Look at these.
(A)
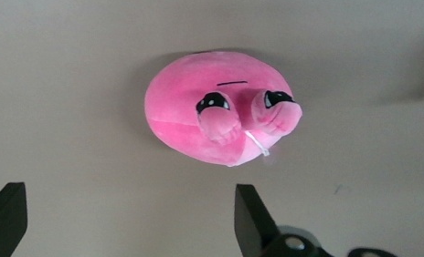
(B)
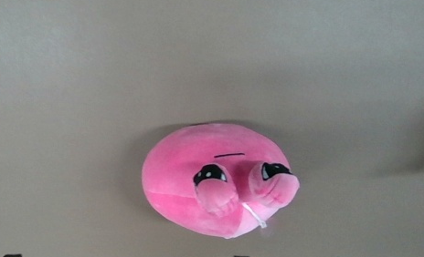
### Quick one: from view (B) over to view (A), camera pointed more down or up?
down

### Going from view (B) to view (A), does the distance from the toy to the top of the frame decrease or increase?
decrease

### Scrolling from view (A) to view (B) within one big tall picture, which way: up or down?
up

